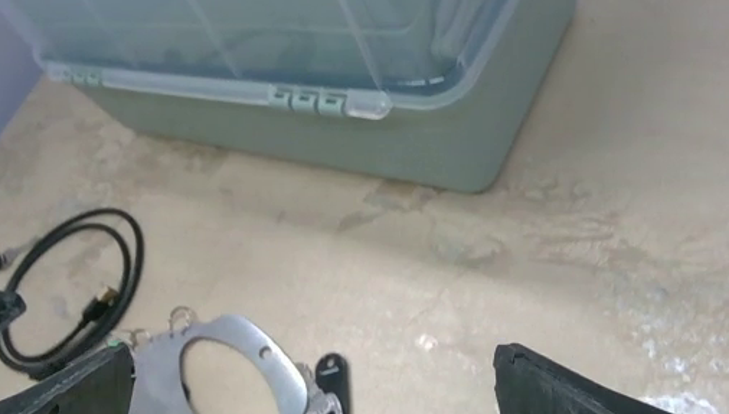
[request] If I'm looking through this camera, how far away is pixel x=457, y=385? I need it in centimetres. Format: JSON
[reply] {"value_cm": 35.4}
[request] Which is further into the scene, pixel x=656, y=256 or pixel x=728, y=32? Format: JSON
[reply] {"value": "pixel x=728, y=32"}
[request] Pixel x=698, y=238 is how far from the camera? I need it in centimetres. Format: JSON
[reply] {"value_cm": 35.2}
[request] Who's closer to the camera, pixel x=686, y=384 or pixel x=430, y=292? Format: JSON
[reply] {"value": "pixel x=686, y=384"}
[request] For the log: distance between pixel x=728, y=32 and pixel x=656, y=256? I need it in centimetres. Format: JSON
[reply] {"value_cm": 17.2}
[request] What's the 3D distance pixel x=430, y=292 to pixel x=686, y=384? I need it in centimetres. Format: JSON
[reply] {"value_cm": 14.7}
